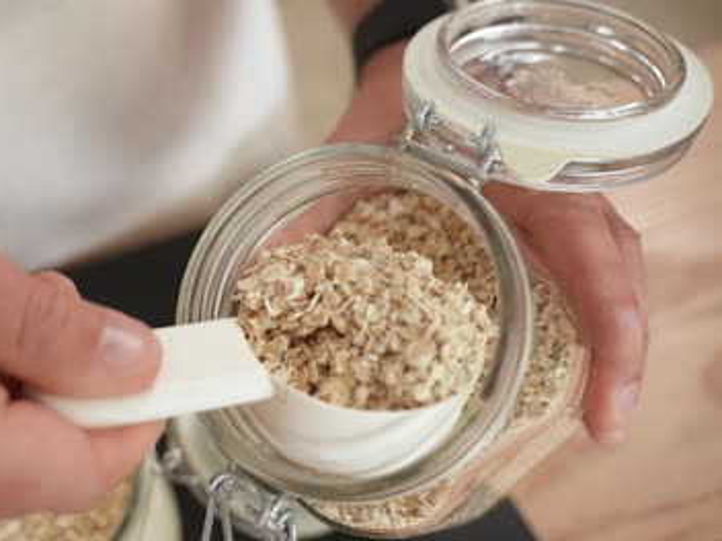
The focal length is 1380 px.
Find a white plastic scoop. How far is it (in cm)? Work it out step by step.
Pixel: (273, 404)
Edges: (35, 396), (442, 437)
Size in pixels = √((442 - 35)² + (437 - 396)²) = 409 px
Actual size ≈ 10.5 cm
Depth = focal length × actual size / size in pixels = 1380 × 10.5 / 409 = 35.4 cm
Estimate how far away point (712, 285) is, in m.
0.46
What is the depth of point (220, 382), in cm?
34.2
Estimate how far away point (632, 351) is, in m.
0.40
